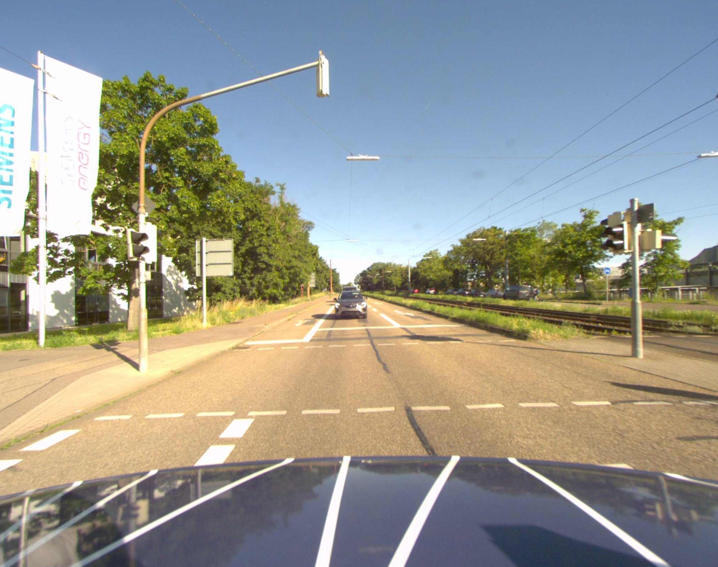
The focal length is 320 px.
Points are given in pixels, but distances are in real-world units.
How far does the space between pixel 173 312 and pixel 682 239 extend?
53.4 meters

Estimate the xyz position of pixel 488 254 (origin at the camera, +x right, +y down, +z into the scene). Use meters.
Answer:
(25.06, -5.61, 63.72)

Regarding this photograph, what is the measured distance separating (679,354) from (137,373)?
11.9 meters

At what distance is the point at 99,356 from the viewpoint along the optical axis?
867cm

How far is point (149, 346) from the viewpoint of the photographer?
1019 centimetres

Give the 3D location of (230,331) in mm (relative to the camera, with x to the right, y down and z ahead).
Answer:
(-5598, 2092, 13590)

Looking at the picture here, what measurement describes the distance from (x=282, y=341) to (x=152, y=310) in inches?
1185

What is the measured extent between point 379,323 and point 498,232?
5250cm

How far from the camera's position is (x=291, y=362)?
784cm

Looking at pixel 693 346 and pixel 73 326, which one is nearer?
pixel 693 346

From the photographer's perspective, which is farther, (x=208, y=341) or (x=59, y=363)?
(x=208, y=341)

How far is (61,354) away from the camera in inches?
352

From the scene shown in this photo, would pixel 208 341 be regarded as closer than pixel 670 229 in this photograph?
Yes

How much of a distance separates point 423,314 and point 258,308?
489 inches

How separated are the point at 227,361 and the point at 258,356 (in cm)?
86

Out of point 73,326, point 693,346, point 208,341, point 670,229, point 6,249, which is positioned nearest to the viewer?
point 693,346

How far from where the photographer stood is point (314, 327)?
15.2m

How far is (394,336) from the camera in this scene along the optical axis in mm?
11559

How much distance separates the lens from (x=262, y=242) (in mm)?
26330

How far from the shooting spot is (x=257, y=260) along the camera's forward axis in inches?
1035

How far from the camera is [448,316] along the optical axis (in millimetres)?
16857

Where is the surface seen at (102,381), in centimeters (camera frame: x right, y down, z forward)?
(-523, 199, 627)

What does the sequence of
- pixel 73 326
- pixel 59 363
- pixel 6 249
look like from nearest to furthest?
1. pixel 59 363
2. pixel 6 249
3. pixel 73 326
